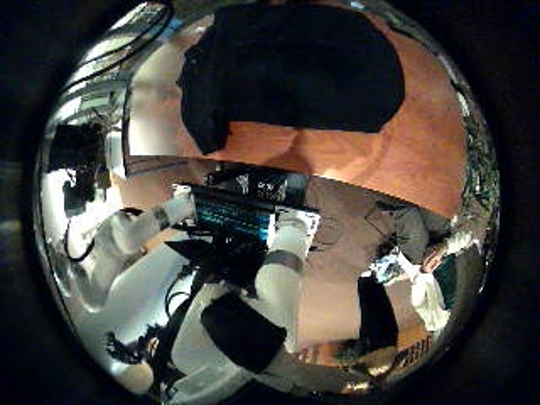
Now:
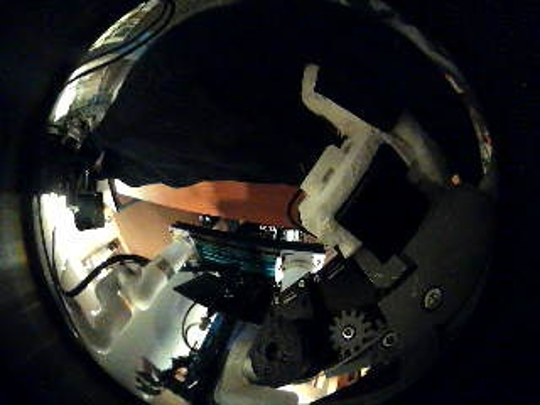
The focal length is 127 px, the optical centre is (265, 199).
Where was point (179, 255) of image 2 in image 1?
[177, 210]
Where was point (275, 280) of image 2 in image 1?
[266, 243]
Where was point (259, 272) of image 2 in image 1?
[252, 234]
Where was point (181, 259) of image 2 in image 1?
[178, 214]
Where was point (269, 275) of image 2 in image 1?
[262, 238]
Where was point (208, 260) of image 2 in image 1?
[204, 221]
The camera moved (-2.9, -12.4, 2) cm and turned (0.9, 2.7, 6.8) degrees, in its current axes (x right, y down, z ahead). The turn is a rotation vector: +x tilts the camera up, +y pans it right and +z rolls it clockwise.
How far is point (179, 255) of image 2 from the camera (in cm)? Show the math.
Match in image 1: (177, 210)
Lens distortion: too large to triangulate
Estimated depth ~ 39.8 cm
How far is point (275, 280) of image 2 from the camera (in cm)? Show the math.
Match in image 1: (266, 243)
Lens distortion: too large to triangulate
Estimated depth ~ 41.3 cm
